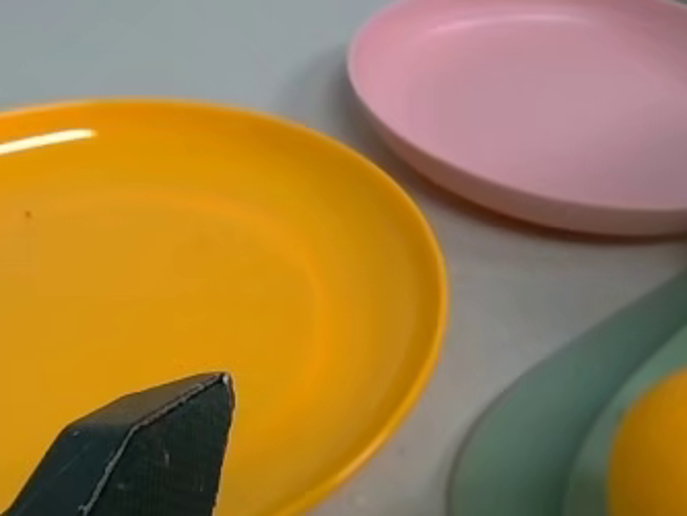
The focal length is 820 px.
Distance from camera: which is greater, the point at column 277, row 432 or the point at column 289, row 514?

the point at column 277, row 432

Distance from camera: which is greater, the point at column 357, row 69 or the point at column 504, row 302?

the point at column 357, row 69

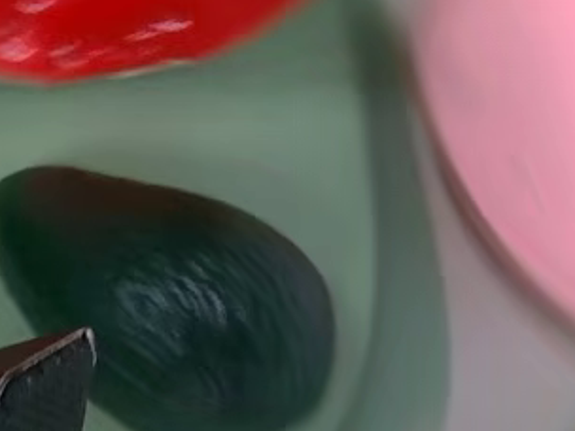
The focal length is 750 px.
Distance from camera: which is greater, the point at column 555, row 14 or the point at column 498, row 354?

the point at column 555, row 14

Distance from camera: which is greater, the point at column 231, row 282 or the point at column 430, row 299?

the point at column 430, row 299

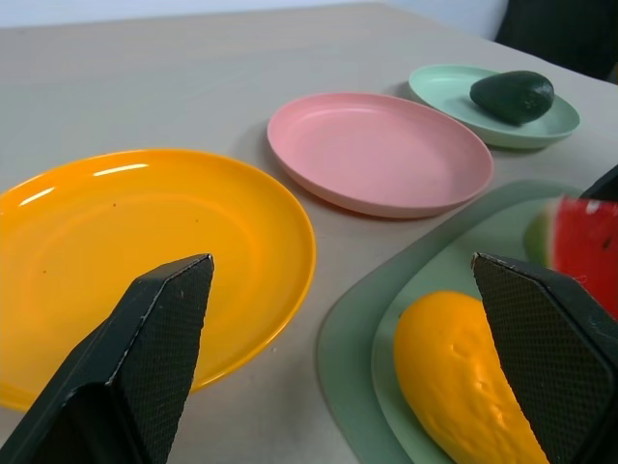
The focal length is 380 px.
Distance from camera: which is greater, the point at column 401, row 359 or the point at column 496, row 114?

the point at column 496, row 114

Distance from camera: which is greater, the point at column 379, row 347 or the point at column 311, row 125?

the point at column 311, row 125

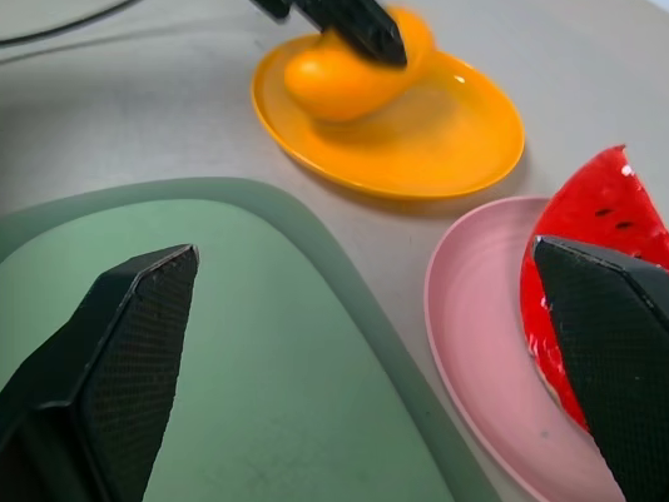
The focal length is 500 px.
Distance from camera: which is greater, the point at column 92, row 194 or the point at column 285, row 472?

the point at column 92, row 194

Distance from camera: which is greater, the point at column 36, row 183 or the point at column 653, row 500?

the point at column 36, row 183

